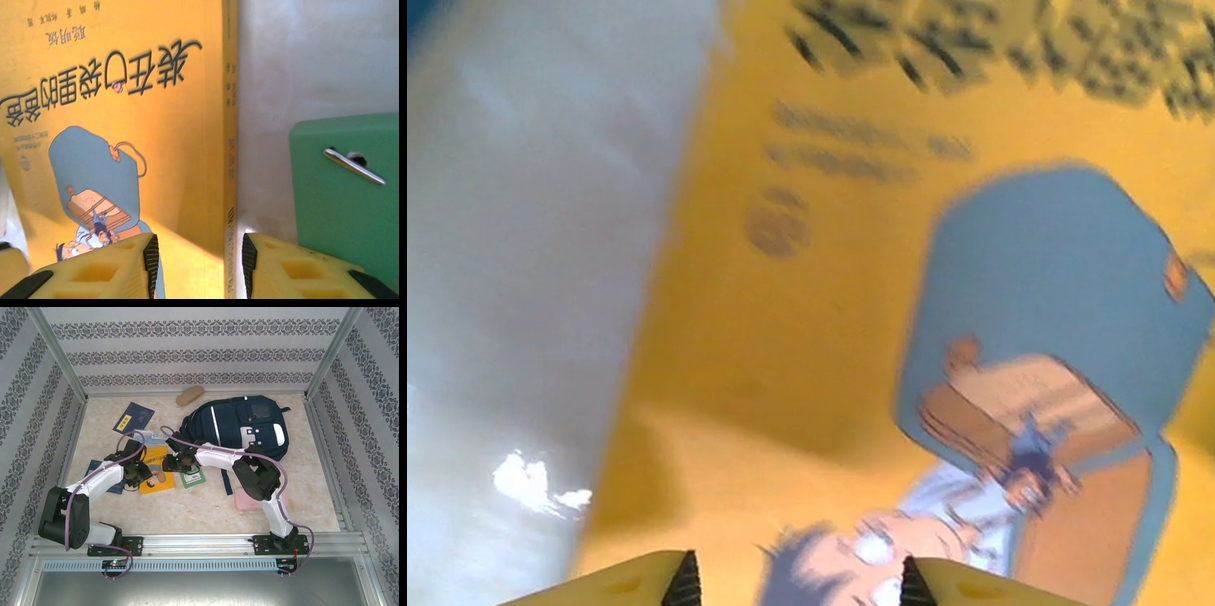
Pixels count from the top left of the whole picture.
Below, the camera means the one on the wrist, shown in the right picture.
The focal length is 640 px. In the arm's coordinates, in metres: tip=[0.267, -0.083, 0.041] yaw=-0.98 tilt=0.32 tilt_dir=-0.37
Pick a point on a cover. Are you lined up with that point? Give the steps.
Cover: pixel (776, 349)
Going straight down, the gripper lands at: (764, 499)
Offset right in the image ≈ 0.002 m
Offset up in the image ≈ 0.029 m
Image right, in the arm's axes = (cos(yaw), sin(yaw)) = (cos(-0.98), sin(-0.98)) = (0.557, -0.830)
Image up, in the arm's axes = (-sin(yaw), cos(yaw)) = (0.830, 0.557)
Move = offset right × image right + offset up × image up = 0.002 × (0.557, -0.830) + 0.029 × (0.830, 0.557) = (0.025, 0.014) m
Target = tip + move = (0.267, -0.083) + (0.025, 0.014) = (0.292, -0.069) m
Distance to move = √(0.025² + 0.014²) = 0.029 m
Lined up (within 0.02 m)? 0.029 ≥ 0.02, so no
